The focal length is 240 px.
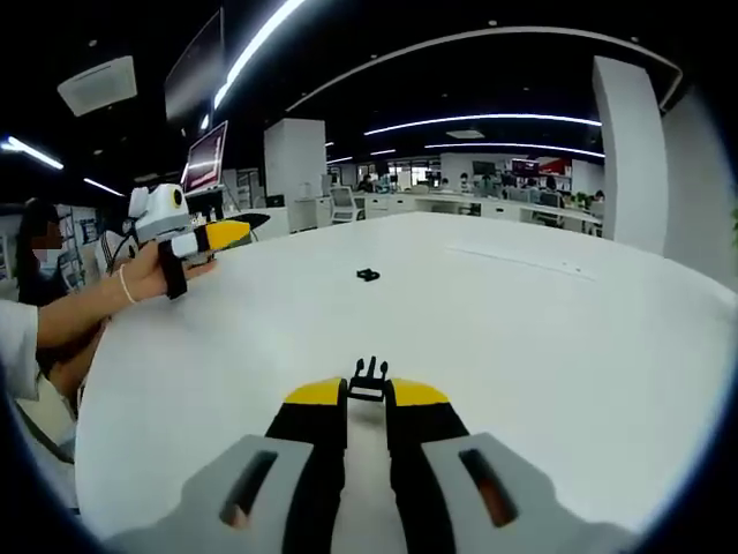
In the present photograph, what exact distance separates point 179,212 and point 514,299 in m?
0.44

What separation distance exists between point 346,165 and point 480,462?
6.29m

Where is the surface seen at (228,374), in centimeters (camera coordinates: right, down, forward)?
(-10.8, 7.7, 15.4)

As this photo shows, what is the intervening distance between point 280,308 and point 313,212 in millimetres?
4684

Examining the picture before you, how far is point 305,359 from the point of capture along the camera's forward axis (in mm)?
177

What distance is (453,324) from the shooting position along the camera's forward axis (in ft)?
0.69

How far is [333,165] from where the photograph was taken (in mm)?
5712

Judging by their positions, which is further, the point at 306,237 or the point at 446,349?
the point at 306,237

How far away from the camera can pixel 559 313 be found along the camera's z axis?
205mm

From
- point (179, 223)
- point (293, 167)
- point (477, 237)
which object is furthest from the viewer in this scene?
point (293, 167)

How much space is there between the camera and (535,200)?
9.060 feet

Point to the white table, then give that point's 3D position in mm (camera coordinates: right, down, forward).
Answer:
(554, 346), at (165, 63, 160)

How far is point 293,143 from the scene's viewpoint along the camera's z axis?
430.5 centimetres

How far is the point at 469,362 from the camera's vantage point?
163mm

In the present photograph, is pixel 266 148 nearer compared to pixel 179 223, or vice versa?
pixel 179 223

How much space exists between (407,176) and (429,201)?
9.910 feet

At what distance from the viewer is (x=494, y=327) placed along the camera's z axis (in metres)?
0.20

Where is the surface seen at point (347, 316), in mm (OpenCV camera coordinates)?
(-20, 41, 237)
